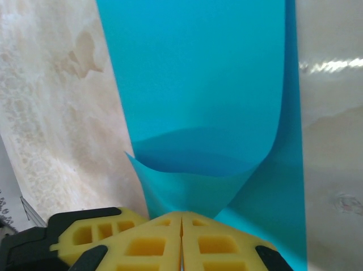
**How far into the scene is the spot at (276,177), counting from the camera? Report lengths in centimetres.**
8.0 centimetres.

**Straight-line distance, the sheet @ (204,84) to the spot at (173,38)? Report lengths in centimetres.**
2.5 centimetres.

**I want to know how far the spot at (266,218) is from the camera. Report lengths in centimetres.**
8.7 centimetres.

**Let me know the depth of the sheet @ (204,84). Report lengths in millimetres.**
90 millimetres.

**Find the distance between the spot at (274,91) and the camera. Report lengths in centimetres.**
7.2 centimetres.

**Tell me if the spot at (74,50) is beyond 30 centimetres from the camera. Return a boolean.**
False

